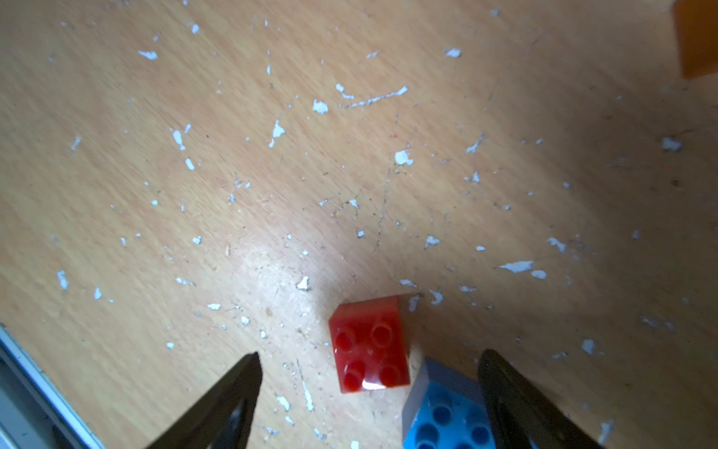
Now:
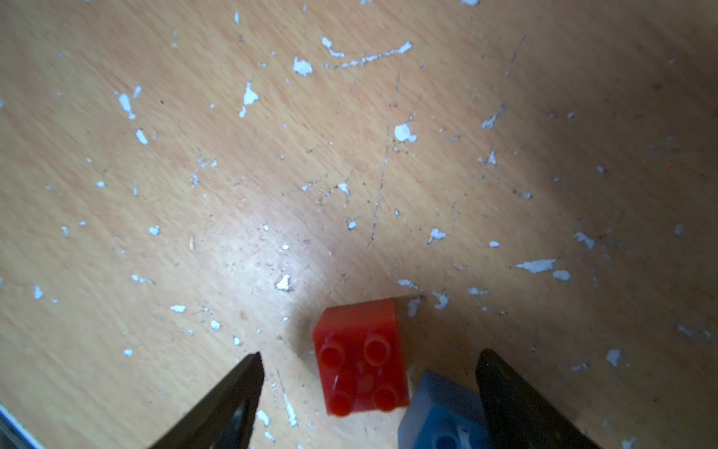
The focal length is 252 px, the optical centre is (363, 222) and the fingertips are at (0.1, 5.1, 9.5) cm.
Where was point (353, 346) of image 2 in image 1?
[362, 333]
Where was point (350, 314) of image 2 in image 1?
[359, 308]
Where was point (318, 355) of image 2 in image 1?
[333, 340]
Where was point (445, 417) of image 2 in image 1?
[441, 392]
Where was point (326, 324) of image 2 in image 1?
[339, 317]
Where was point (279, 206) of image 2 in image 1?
[300, 218]
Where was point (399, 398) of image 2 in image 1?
[401, 376]
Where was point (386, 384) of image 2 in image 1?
[390, 364]
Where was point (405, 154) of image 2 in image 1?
[404, 175]
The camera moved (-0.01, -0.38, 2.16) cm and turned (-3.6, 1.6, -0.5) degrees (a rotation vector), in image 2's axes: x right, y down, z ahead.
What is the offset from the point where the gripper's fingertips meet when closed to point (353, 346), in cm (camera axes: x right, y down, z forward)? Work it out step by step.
Same point in image 1: (362, 333)
Lens distortion: small
Corrected for the turn = (362, 333) rotated by (3.6, -1.6, 0.5) degrees = (354, 315)
Shift in y = 315 - 346 = -31 px
Pixels from centre = 315 - 222 = 93 px
Depth = (focal length * move down - pixels from centre * move ahead) / shift = (252 * (-0.38) - 93 * 2.16) / (-31) = (-95.76 - 200.88) / (-31) = -296.64 / (-31) = 9.6 cm
Right of the camera ≈ -0.4 cm
Down from the camera ≈ 4.4 cm
From the fingertips = (right, down, depth) - fingertips = (-0.4, 4.4, 9.6) - (0.1, 5.1, 9.5) = (-0.5, -0.7, 0.1) cm
If I closed now, would that point be between the fingertips? yes
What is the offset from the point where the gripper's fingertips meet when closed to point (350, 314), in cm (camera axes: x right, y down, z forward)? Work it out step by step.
Same point in image 1: (359, 308)
Lens distortion: small
Corrected for the turn = (359, 308) rotated by (3.6, -1.6, 0.5) degrees = (351, 291)
Shift in y = 291 - 314 = -23 px
Pixels from centre = 291 - 222 = 69 px
Depth = (focal length * move down - pixels from centre * move ahead) / shift = (252 * (-0.38) - 69 * 2.16) / (-23) = (-95.76 - 149.04) / (-23) = -244.8 / (-23) = 10.6 cm
Right of the camera ≈ -0.5 cm
Down from the camera ≈ 3.6 cm
From the fingertips = (right, down, depth) - fingertips = (-0.5, 3.6, 10.6) - (0.1, 5.1, 9.5) = (-0.6, -1.5, 1.1) cm
If I closed now, would that point be between the fingertips? no
